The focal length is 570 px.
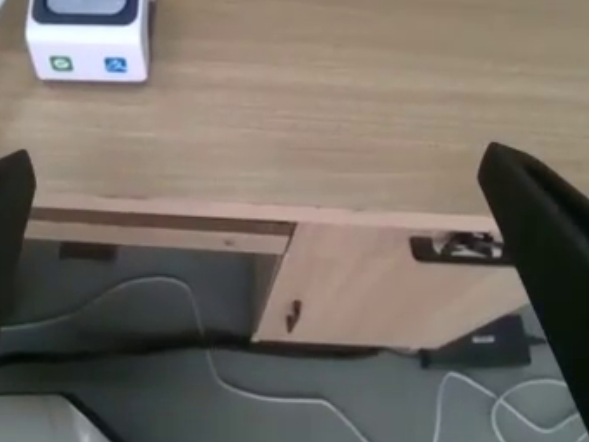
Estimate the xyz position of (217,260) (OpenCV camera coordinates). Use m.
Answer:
(-0.163, 0.082, 1.167)

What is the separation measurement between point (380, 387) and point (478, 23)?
80.5 cm

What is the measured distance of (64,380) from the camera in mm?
1049

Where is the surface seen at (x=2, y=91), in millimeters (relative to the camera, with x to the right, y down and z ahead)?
(-252, -112, 454)

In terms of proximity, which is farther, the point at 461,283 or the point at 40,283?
the point at 40,283

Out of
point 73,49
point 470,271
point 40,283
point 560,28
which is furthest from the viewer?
point 40,283

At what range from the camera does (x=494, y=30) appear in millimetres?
563

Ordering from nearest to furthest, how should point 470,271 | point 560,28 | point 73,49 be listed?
point 73,49, point 560,28, point 470,271

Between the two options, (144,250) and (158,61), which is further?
(144,250)

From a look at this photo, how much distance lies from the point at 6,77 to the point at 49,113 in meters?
0.057

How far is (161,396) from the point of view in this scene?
1.076m

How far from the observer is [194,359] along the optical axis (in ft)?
3.672

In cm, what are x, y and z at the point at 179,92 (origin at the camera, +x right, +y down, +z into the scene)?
(-10.1, -11.2, 48.1)

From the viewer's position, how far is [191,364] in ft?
3.651

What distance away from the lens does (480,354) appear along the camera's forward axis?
1168mm

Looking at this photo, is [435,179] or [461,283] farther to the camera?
[461,283]

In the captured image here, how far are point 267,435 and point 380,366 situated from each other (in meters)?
0.269

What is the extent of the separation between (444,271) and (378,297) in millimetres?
120

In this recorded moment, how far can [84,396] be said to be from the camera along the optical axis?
1.046 metres

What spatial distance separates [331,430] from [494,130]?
30.20 inches

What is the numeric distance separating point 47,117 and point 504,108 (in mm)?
399

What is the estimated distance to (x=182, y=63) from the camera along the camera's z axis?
0.493 metres

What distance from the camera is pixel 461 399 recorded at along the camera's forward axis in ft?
3.947
